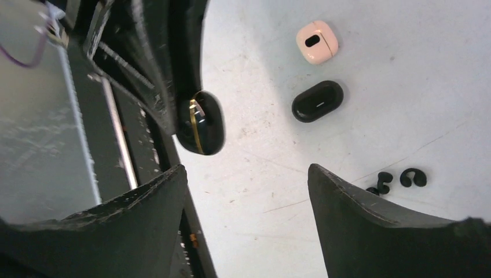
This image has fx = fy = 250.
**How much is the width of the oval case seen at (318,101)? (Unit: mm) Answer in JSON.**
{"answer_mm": 39}

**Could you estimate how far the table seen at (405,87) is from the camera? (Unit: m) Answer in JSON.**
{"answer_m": 0.304}

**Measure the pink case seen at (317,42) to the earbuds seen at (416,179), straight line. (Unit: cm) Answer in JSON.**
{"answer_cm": 20.1}

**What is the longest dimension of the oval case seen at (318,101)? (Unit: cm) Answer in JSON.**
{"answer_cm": 6.7}

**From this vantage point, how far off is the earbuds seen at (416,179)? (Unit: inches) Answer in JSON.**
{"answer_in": 11.1}

